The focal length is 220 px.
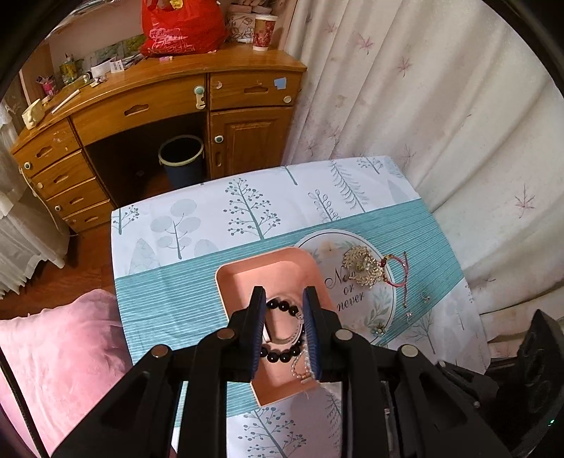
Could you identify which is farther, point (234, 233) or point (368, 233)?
point (368, 233)

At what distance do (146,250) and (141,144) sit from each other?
0.997m

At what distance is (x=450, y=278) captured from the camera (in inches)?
14.85

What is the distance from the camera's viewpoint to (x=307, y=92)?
67.3cm

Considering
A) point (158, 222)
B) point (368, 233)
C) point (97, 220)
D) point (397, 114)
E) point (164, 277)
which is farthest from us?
point (97, 220)

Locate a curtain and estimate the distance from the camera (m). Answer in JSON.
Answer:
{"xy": [441, 106], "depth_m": 0.319}

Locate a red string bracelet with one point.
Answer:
[398, 268]

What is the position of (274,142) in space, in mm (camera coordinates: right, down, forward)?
(-29, -431, 901)

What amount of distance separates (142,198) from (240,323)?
127.3cm

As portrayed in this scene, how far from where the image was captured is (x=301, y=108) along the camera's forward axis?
29.32 inches

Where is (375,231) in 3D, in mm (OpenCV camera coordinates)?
(179, -14, 386)

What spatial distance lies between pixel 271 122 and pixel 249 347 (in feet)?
2.899

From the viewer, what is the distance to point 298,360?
25.9cm

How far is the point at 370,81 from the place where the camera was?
16.24 inches

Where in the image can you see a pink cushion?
[60,352]

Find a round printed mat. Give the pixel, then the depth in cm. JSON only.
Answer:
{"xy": [353, 303], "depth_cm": 31.4}

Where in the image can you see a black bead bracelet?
(282, 356)

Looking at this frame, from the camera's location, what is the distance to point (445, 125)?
0.330 meters

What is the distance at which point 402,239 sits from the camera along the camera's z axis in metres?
0.392

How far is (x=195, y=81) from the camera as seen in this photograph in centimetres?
51.1

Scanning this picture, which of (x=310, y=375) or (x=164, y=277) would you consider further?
(x=164, y=277)

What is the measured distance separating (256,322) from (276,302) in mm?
203

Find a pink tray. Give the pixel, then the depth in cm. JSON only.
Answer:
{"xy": [271, 271], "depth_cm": 31.2}
